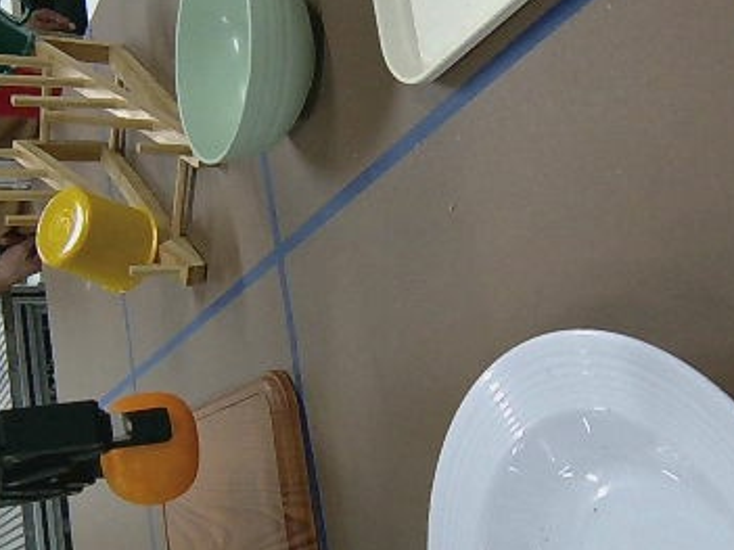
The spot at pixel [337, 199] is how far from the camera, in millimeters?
582 mm

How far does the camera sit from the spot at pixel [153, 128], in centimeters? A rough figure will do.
79 cm

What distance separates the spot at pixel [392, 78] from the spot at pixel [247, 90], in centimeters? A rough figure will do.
9 cm

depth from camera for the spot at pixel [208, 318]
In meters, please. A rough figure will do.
0.79 m

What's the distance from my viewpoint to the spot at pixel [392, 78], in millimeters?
521 mm

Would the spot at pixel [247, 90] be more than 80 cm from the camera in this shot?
no

